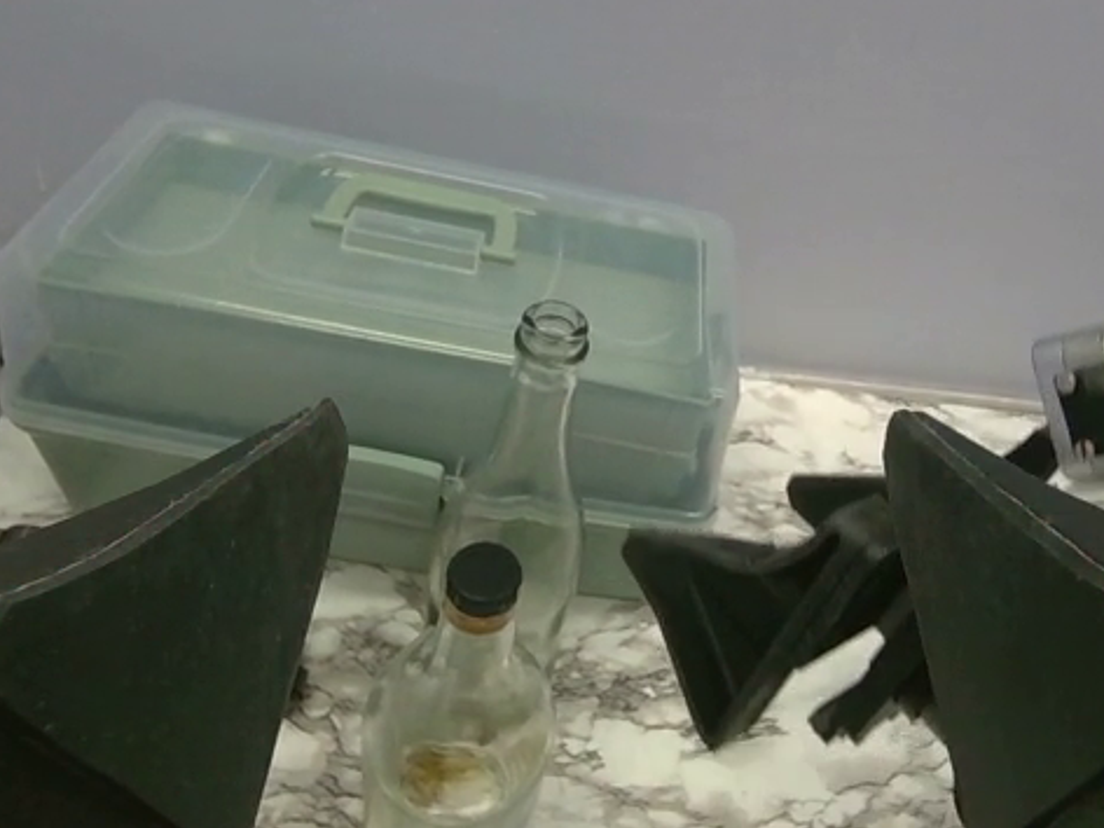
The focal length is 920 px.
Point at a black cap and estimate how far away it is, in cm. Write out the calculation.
Position in the image: (485, 574)
Edges: (447, 580), (520, 580)
Apparent size = 520 - 447 = 73 px
Actual size: about 2.7 cm
Depth = focal length * actual size / apparent size = 920 * 2.7 / 73 = 34.0 cm
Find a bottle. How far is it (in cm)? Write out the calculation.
Position in the image: (457, 726)
Edges: (368, 704), (550, 704)
Apparent size = 550 - 368 = 182 px
Actual size: about 8.1 cm
Depth = focal length * actual size / apparent size = 920 * 8.1 / 182 = 40.9 cm
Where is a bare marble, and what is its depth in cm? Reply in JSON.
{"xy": [635, 794], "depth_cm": 54.1}
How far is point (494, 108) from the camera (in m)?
0.67
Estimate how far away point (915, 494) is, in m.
0.13
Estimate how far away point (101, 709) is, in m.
0.08
